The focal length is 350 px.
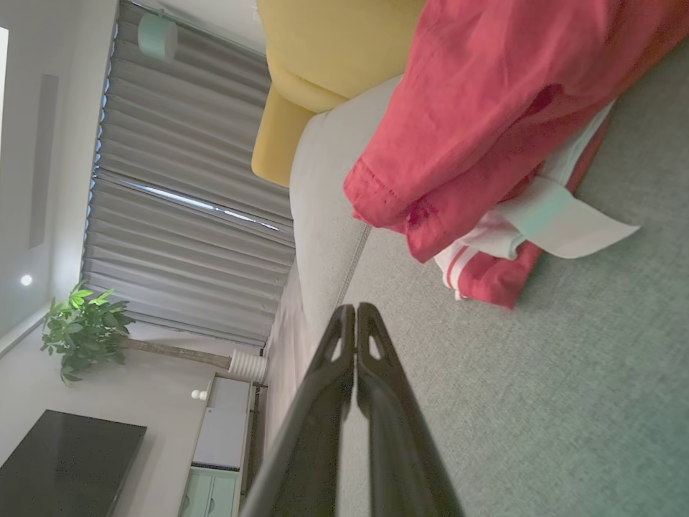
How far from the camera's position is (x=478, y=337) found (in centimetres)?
17.7

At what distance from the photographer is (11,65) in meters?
2.424

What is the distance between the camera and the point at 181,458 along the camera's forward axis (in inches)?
100.13

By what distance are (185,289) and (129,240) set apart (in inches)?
28.66

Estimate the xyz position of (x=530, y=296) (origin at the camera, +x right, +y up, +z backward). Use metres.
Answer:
(0.084, -0.017, -0.156)

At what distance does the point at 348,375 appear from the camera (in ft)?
0.247

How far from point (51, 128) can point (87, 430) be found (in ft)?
8.174

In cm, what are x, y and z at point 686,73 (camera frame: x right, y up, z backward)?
(12.3, 6.7, -12.4)

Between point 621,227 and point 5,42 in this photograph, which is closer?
point 621,227

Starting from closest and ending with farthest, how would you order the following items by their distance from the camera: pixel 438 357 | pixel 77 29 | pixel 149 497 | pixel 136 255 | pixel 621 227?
1. pixel 621 227
2. pixel 438 357
3. pixel 149 497
4. pixel 77 29
5. pixel 136 255

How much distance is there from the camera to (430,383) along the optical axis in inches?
7.84

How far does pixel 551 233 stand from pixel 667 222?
37mm

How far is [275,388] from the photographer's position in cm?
279.5

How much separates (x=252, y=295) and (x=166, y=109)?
1.973 m

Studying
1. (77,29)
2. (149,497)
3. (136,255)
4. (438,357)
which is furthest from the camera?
(136,255)

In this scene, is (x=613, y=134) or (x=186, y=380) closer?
(x=613, y=134)

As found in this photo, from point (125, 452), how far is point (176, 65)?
315.5 centimetres

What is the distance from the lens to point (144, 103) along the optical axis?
10.741 feet

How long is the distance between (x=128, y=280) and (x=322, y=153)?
344.5cm

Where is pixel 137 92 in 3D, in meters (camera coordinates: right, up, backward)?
(-1.832, 1.468, -3.240)

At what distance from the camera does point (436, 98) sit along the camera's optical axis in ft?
0.542

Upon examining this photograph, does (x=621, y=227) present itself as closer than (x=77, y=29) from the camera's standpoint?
Yes

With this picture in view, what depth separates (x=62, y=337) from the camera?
284.4 cm
